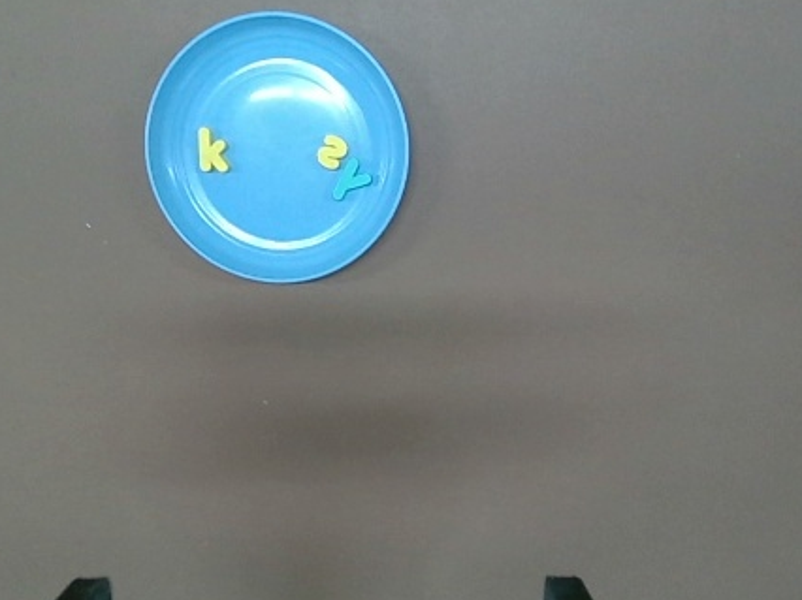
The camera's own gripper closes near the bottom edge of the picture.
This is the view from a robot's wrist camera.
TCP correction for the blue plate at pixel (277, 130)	Left 0.066 m, up 0.169 m
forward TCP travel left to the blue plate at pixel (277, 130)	0.409 m
